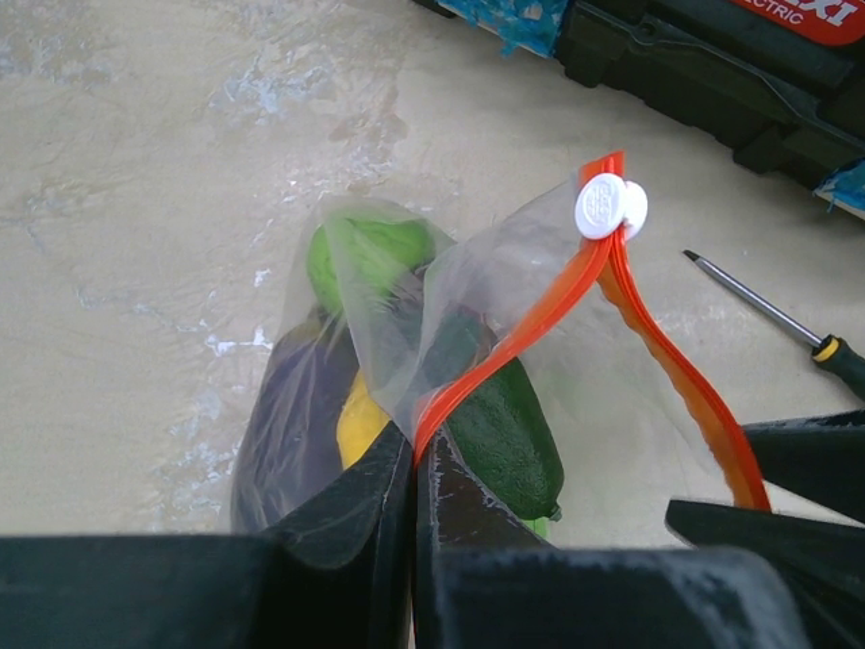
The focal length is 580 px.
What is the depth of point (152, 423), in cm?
34.9
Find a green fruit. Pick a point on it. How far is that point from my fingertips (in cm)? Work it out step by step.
Where the fingertips would meet: at (421, 423), depth ≈ 14.8 cm
Green fruit: at (389, 246), depth ≈ 32.5 cm
Ahead = object depth − fingertip depth = 32.5 − 14.8 = 17.7 cm
Right of the fingertips ≈ -2.6 cm
Down from the fingertips ≈ -6.9 cm
Straight-line distance = √(ahead² + right² + down²) = √(17.7² + (-2.6)² + (-6.9)²) = 19.2 cm
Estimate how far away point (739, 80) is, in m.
0.267
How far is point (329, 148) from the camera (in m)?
0.365
